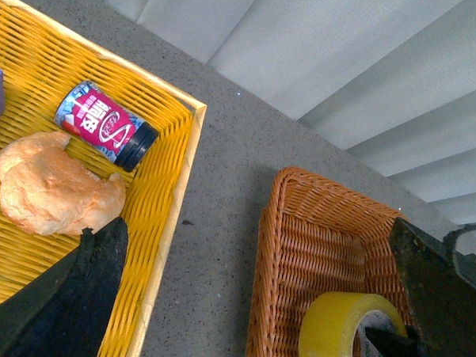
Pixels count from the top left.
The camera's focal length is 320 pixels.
Which side of the tape do I put my fingers on to slide it farther from the gripper, right or left, in the camera view?

left

If the two vertical halves of the frame changed places, would the tape be found to the left of the centre line?

yes

